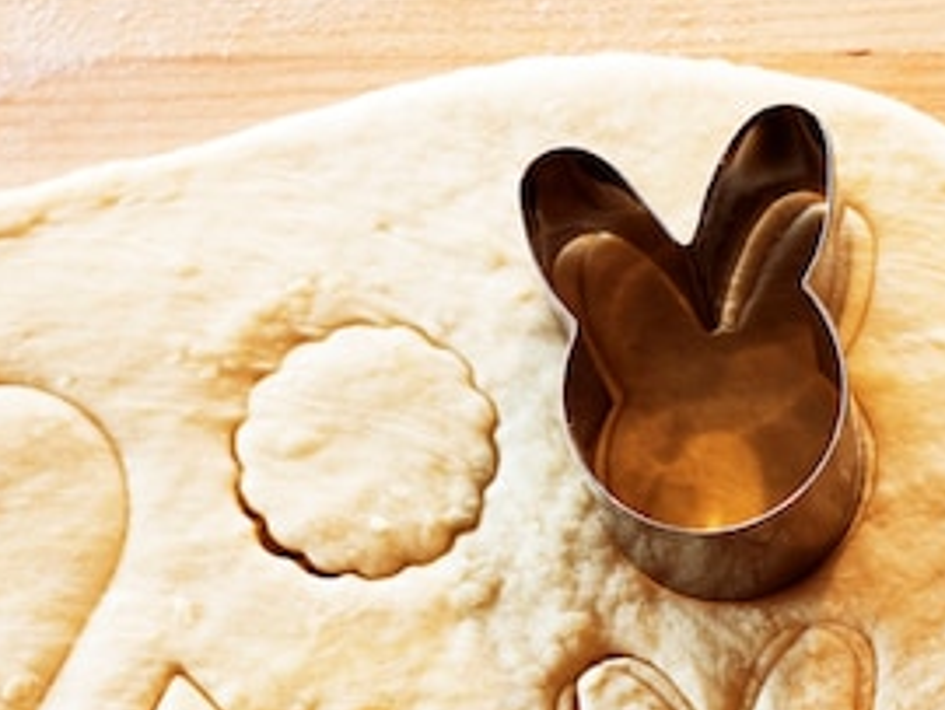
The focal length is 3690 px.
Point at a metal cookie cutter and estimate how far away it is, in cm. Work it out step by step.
Position in the image: (708, 358)
Edge pixels: (729, 145), (747, 596)
Span in the image = sqrt((747 - 729)^2 + (596 - 145)^2) = 451 px
Real span ≈ 8.6 cm
Depth = focal length * real span / span in the image = 3690 * 8.6 / 451 = 70.4 cm
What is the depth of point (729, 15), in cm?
74.5
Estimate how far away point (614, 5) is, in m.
0.75
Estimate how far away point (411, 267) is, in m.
0.70
